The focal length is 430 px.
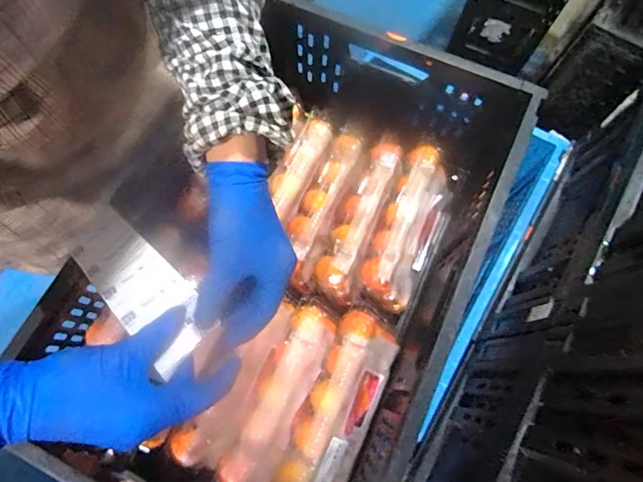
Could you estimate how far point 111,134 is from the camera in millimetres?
481

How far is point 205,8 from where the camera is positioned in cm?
30.8

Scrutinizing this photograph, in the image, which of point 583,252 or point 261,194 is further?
point 583,252

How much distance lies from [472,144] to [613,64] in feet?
1.492

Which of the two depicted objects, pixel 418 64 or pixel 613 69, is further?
pixel 613 69

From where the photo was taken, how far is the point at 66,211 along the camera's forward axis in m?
0.527

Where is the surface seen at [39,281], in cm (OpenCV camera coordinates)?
(-79.9, 11.5, 118.3)

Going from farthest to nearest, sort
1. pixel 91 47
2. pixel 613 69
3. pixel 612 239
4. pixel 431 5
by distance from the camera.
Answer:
pixel 431 5 > pixel 613 69 > pixel 612 239 > pixel 91 47

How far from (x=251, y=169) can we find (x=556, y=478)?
31.8 cm

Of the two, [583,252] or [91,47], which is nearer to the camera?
[91,47]

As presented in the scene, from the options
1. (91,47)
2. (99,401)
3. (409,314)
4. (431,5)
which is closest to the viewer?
(99,401)

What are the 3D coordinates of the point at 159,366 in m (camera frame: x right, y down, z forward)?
(-0.126, 0.096, 0.330)

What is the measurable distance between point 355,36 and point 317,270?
1.063 ft

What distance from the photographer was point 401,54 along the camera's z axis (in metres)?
0.557

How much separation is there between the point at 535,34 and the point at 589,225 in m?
0.818

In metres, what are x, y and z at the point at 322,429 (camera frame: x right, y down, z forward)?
(-0.001, 0.208, 0.487)

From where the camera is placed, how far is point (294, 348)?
1.685 ft

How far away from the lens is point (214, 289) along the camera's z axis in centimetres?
34.8

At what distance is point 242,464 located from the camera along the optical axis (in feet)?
1.530

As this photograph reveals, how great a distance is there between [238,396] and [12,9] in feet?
1.430

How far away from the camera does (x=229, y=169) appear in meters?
0.321

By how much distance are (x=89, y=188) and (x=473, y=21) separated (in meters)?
1.109

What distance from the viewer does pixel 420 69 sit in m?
0.554
